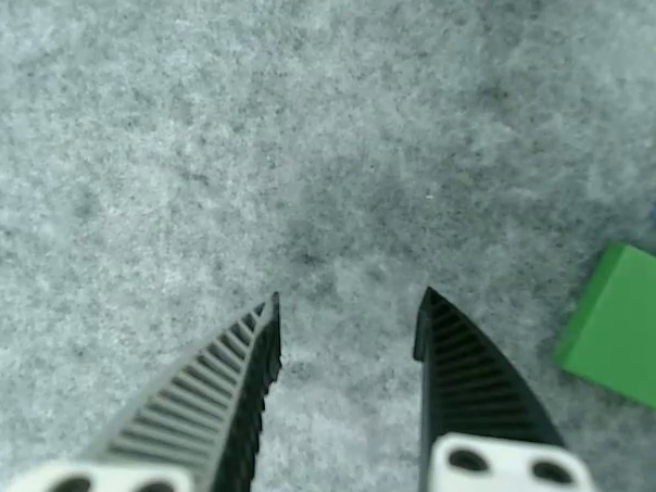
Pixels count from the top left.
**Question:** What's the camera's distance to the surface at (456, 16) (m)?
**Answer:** 0.118 meters

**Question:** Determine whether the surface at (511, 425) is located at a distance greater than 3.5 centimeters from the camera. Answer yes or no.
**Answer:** yes

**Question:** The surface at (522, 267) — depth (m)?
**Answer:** 0.126 meters

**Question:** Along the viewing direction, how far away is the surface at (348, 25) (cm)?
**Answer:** 11.9 centimeters

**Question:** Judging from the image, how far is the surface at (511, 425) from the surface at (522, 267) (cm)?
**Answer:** 5.3 centimeters

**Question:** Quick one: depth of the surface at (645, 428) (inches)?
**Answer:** 5.2 inches

